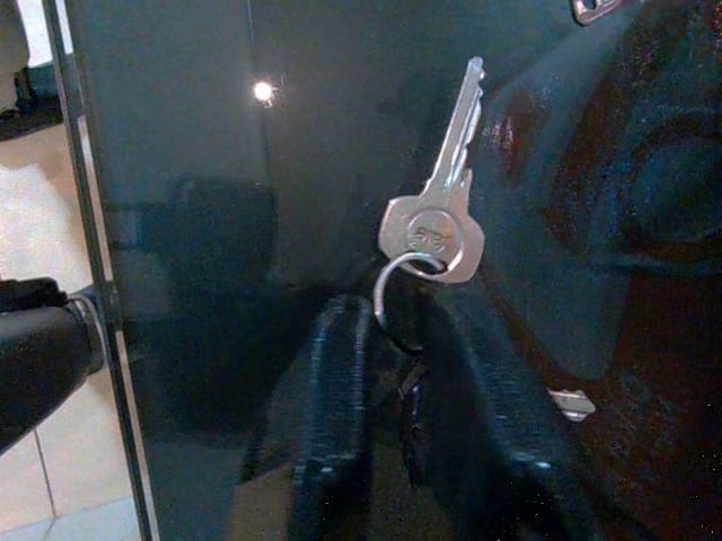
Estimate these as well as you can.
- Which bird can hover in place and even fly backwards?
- The hummingbird can hover in place and fly backwards.
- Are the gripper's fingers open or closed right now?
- Open
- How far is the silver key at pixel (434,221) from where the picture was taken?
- 10cm, roughly.
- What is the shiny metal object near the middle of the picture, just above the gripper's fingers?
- A silver key
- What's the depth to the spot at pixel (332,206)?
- Estimated at 11cm.
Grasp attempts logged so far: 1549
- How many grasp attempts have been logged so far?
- So far, 1549 grasp attempts have been logged.
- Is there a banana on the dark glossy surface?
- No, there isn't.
